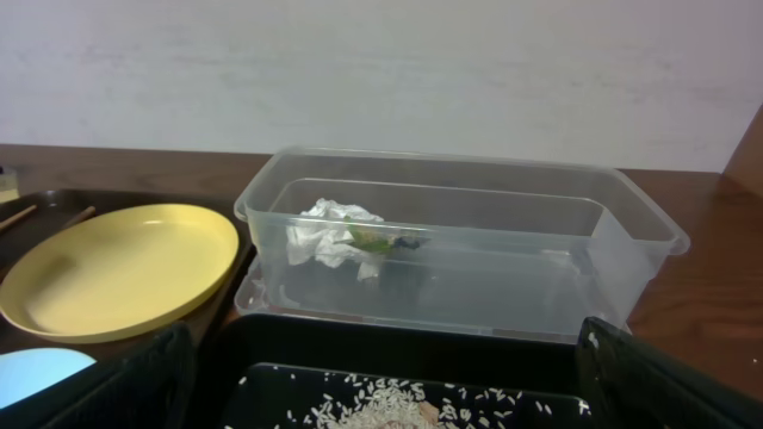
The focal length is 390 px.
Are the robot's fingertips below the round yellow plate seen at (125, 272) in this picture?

yes

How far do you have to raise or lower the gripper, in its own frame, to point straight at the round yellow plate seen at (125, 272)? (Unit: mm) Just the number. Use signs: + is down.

127

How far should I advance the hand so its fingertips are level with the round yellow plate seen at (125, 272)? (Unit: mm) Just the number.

227

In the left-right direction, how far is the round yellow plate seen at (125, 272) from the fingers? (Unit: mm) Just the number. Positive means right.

-235

